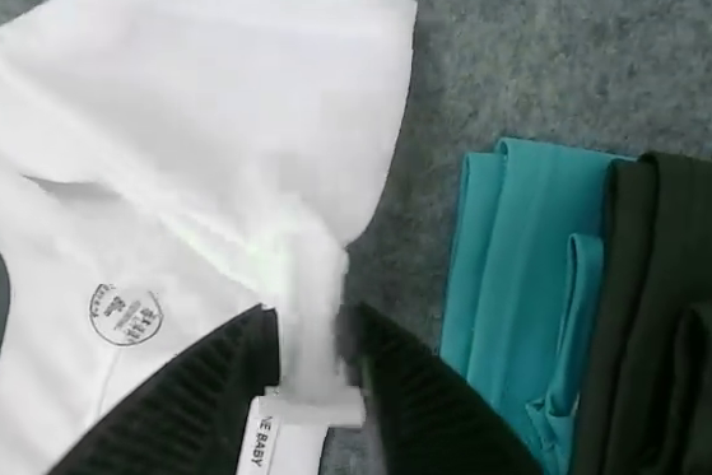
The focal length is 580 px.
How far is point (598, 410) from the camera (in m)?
0.18
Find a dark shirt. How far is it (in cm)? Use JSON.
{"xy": [664, 330], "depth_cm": 17.5}
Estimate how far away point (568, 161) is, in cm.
18.5
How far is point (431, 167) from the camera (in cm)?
18.9
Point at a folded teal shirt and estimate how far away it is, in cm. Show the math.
Position in the image: (524, 292)
Opposite edges: (446, 289), (593, 321)
Size in the image = sqrt((593 - 446)^2 + (321 - 289)^2) = 150 px
Actual size ≈ 4.6 cm
Distance = focal length * actual size / size in the image = 580 * 4.6 / 150 = 17.8 cm
